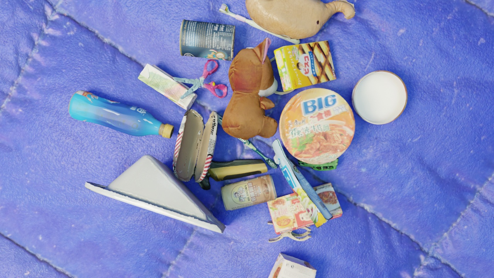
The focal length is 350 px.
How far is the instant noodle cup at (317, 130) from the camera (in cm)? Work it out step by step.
Edges: (278, 126), (355, 126)
Physical size across the view ≈ 16.1 cm
Size in the image = 355 - 278 = 77 px
Distance from the camera = focal length · physical size / size in the image = 350 · 16.1 / 77 = 73.2 cm
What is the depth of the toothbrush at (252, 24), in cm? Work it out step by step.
Edges: (220, 7), (297, 43)
Physical size across the view ≈ 18.6 cm
Size in the image = √((297 - 220)² + (43 - 7)²) = 85 px
Distance from the camera = focal length · physical size / size in the image = 350 · 18.6 / 85 = 76.6 cm
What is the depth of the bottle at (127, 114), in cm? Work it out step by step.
Edges: (69, 102), (172, 134)
Physical size across the view ≈ 23.4 cm
Size in the image = √((172 - 69)² + (134 - 102)²) = 108 px
Distance from the camera = focal length · physical size / size in the image = 350 · 23.4 / 108 = 75.8 cm
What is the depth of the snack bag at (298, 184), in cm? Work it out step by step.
Edges: (272, 143), (326, 221)
Physical size across the view ≈ 19.8 cm
Size in the image = √((326 - 272)² + (221 - 143)²) = 95 px
Distance from the camera = focal length · physical size / size in the image = 350 · 19.8 / 95 = 72.9 cm
